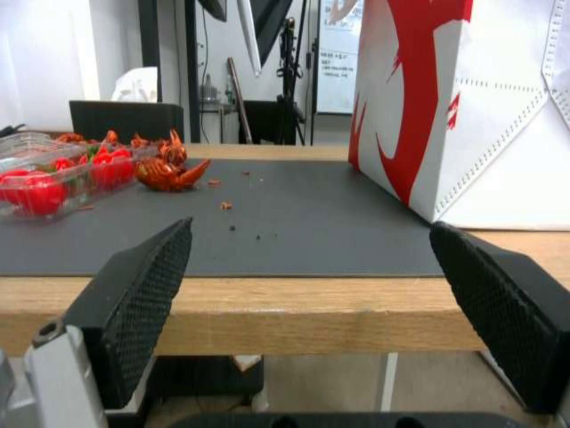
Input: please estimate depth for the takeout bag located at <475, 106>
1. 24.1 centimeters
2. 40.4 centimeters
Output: 1.
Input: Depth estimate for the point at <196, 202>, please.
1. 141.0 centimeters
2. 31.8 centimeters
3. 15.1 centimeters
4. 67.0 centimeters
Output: 2.
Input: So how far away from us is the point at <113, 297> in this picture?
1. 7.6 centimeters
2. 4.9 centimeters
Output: 1.
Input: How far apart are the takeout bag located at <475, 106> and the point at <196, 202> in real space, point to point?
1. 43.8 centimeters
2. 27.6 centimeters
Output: 2.
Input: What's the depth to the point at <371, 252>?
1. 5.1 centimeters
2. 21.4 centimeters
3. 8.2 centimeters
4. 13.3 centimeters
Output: 2.
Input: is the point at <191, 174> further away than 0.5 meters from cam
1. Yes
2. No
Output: 2.
